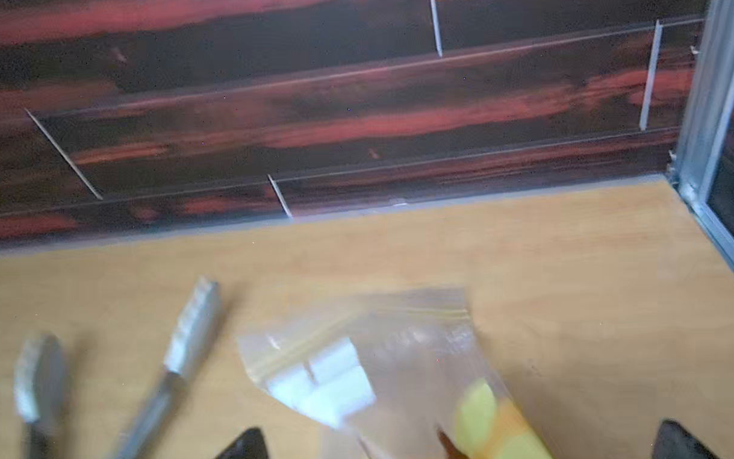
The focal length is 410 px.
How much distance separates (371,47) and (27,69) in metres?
0.356

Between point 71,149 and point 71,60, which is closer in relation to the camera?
point 71,60

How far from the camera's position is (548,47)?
1.240 feet

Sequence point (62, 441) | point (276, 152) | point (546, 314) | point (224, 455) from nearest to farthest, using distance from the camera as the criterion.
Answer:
point (224, 455) < point (546, 314) < point (62, 441) < point (276, 152)

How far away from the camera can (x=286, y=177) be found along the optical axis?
528 mm

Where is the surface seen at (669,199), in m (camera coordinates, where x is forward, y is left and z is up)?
(0.375, -0.322, 0.029)

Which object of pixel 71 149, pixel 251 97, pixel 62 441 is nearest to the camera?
pixel 62 441

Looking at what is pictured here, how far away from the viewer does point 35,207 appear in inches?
24.33

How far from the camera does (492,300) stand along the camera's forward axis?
35.0 centimetres

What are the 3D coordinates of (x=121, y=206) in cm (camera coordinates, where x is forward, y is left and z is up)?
(59.5, 30.3, 2.9)

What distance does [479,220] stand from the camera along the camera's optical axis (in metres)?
0.439

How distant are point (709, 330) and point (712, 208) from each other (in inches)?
7.74

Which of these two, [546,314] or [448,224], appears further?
[448,224]

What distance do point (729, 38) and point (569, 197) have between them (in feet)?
0.674

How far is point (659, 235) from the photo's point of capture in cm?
34.7

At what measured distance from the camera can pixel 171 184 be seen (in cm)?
56.1

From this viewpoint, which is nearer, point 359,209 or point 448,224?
point 448,224

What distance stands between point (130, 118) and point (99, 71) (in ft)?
0.165

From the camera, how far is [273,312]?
1.369 feet

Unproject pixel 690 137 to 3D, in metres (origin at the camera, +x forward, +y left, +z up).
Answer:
(0.383, -0.358, 0.096)

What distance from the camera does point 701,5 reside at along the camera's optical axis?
0.327 metres

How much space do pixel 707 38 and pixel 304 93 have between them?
1.365ft

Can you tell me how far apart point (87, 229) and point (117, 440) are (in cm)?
35.6
